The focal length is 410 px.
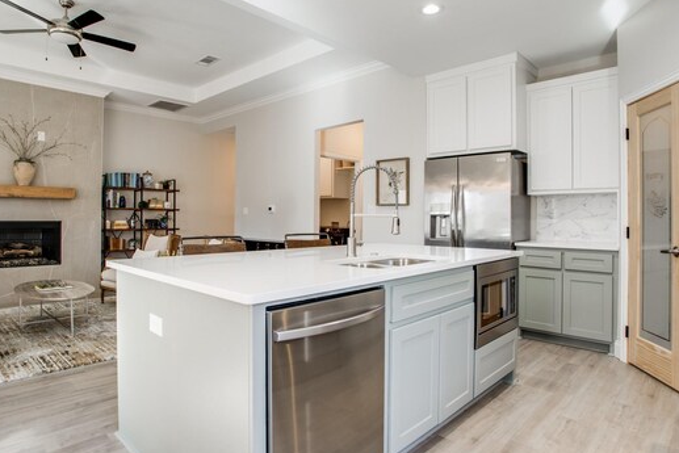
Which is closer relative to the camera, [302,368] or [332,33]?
[302,368]

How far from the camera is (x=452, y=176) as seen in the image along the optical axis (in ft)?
14.1

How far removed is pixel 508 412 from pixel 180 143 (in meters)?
6.76

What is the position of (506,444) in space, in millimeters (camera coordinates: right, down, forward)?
(840, 1102, 2133)

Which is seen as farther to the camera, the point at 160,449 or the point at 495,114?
the point at 495,114

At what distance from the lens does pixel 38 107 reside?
17.5 feet

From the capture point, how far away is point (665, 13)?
9.56 feet

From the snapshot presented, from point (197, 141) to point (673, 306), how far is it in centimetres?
716

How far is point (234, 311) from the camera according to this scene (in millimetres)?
1336

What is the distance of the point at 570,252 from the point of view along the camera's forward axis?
3.71 m

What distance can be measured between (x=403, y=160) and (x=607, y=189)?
1.94m

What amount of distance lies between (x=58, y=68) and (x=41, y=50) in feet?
0.94

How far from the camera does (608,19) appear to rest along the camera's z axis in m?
3.34

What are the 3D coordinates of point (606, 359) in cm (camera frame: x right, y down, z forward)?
(218, 109, 349)

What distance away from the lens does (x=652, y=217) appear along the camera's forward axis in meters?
3.12

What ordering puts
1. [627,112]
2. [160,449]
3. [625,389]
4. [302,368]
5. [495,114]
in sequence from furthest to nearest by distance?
[495,114], [627,112], [625,389], [160,449], [302,368]

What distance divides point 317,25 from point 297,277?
2.54m

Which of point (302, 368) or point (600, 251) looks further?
point (600, 251)

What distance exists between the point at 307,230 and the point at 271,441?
458 centimetres

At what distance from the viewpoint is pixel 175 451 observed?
5.48ft

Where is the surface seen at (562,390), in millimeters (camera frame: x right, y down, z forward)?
(1482, 1093, 2822)

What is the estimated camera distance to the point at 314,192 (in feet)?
18.9

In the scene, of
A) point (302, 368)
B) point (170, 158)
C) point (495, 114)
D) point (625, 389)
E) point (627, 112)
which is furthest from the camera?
point (170, 158)
